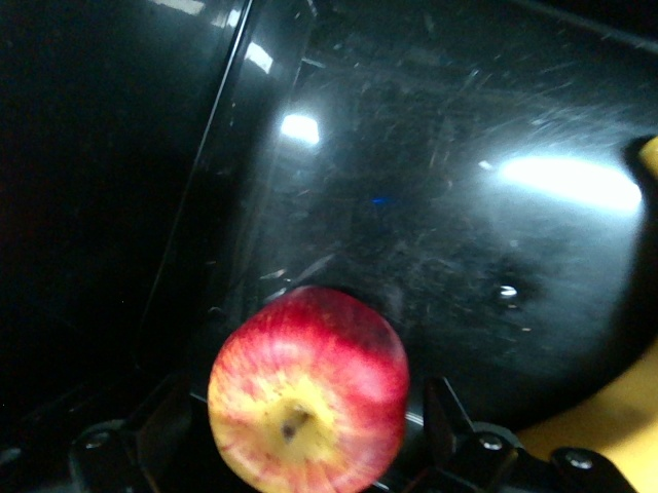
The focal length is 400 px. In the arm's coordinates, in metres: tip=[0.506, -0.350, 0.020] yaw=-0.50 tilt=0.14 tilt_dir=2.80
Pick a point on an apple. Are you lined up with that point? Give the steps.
Apple: pixel (309, 384)
Going straight down, the gripper lands at: (307, 401)
Gap right in the image ≈ 0.011 m
Gap up in the image ≈ 0.026 m
Image right, in the arm's axes = (cos(yaw), sin(yaw)) = (cos(-0.50), sin(-0.50)) = (0.878, -0.479)
Image up, in the arm's axes = (-sin(yaw), cos(yaw)) = (0.479, 0.878)
Move = gap right × image right + gap up × image up = 0.011 × (0.878, -0.479) + 0.026 × (0.479, 0.878) = (0.022, 0.018) m
Goal = tip + move = (0.506, -0.350) + (0.022, 0.018) = (0.528, -0.332) m
Length of the move = √(0.022² + 0.018²) = 0.028 m
Lined up (within 0.02 m)? 0.028 ≥ 0.02, so no
